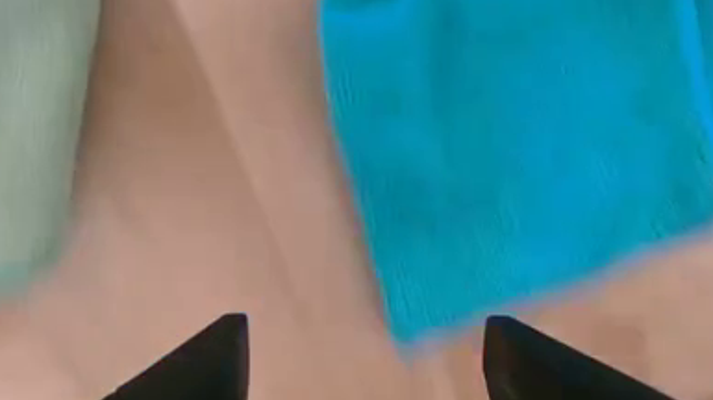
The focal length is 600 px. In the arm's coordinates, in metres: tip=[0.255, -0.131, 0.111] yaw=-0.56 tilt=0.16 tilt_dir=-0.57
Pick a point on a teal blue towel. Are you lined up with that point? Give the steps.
Teal blue towel: at (528, 117)
Spot straight below the gripper: (299, 174)
Gap right in the picture ≈ 0.080 m
Gap up in the picture ≈ 0.022 m
Picture right, in the arm's axes = (cos(yaw), sin(yaw)) = (cos(-0.56), sin(-0.56)) = (0.847, -0.531)
Picture up, in the arm's axes = (-sin(yaw), cos(yaw)) = (0.531, 0.847)
Move = gap right · picture right + gap up · picture up = 0.080 · (0.847, -0.531) + 0.022 · (0.531, 0.847) = (0.079, -0.024) m
Target = tip + move = (0.255, -0.131) + (0.079, -0.024) = (0.334, -0.155) m
Length of the move = √(0.079² + (-0.024)²) = 0.083 m
Lined up (within 0.02 m)? 0.083 ≥ 0.02, so no
